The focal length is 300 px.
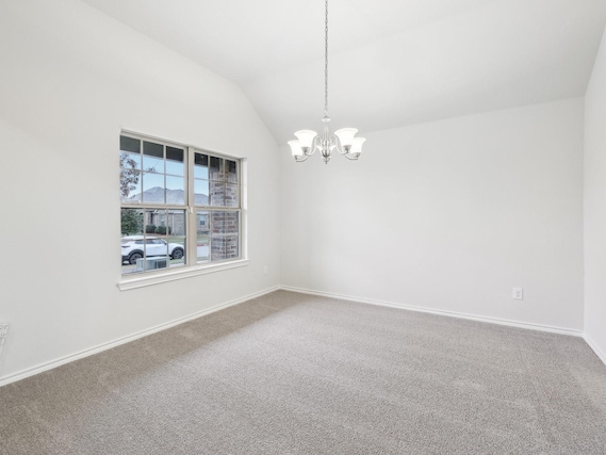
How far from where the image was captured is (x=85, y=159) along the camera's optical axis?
2419 mm

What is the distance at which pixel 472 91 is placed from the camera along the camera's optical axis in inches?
127

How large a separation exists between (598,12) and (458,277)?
259cm

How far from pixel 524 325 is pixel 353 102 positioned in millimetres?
3151

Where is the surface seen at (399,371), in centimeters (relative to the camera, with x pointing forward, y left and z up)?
(234, -74, -111)

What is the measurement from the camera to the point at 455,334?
10.2 feet

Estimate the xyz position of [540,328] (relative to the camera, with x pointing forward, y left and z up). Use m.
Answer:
(3.24, -2.48, -1.06)

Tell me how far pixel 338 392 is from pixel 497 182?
284 cm

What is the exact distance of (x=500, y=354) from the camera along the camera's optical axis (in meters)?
2.66

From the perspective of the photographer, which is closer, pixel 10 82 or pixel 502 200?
pixel 10 82

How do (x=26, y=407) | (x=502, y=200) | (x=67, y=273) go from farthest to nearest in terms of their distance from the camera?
(x=502, y=200) → (x=67, y=273) → (x=26, y=407)

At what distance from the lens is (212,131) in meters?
3.60

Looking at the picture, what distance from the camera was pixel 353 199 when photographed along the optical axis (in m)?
4.23

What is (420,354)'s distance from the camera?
8.69 ft

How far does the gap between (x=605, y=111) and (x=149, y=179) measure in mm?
4077

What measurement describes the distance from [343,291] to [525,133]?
283 centimetres

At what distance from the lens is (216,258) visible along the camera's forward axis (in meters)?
3.93

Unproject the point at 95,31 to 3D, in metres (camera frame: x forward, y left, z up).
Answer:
(2.43, 1.76, 1.66)

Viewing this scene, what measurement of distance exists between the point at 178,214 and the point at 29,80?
1677mm

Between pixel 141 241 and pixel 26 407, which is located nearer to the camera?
pixel 26 407

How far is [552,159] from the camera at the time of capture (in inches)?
124

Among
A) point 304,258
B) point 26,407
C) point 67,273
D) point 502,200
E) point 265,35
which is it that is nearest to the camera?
point 26,407

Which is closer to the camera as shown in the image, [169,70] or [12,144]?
[12,144]
